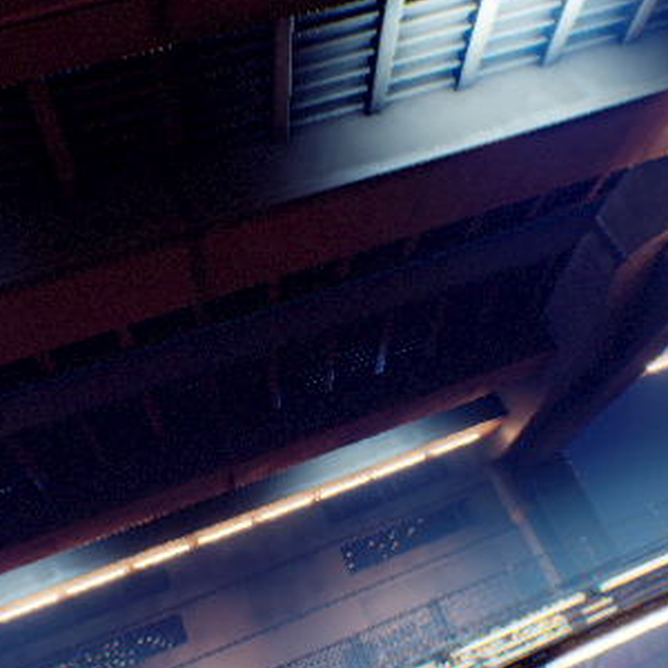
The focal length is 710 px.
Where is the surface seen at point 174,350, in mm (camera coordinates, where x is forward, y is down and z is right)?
(18652, 471, -4272)

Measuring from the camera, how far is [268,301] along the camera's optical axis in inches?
662

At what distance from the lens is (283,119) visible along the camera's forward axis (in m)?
11.7

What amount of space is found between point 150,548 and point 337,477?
7.23 m

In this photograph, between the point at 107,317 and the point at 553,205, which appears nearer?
the point at 107,317

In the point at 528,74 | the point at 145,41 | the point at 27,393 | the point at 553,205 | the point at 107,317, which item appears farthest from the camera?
the point at 553,205

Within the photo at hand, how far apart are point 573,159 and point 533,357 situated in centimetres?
1054

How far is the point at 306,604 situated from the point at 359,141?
32.7 meters

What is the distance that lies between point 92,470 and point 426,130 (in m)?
13.9

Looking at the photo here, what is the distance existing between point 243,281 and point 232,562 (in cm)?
3080

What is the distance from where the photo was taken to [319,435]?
70.9 feet

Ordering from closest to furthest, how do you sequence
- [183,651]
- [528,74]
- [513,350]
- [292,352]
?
[528,74] < [292,352] < [513,350] < [183,651]

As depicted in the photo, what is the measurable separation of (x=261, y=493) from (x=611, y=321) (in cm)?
1320

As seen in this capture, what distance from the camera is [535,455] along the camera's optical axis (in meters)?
30.5

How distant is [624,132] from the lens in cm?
1412

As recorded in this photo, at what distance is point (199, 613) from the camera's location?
38.5m

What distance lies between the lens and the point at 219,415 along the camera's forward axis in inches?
812

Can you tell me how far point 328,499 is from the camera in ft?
141

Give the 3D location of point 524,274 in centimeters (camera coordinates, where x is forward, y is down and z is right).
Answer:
(2234, -176, 574)

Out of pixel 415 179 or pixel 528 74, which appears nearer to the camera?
pixel 415 179

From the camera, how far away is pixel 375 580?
40.2 meters

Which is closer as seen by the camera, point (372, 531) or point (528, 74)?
point (528, 74)

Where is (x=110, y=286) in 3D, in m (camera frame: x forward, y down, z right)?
(11.39, -0.76, -3.66)
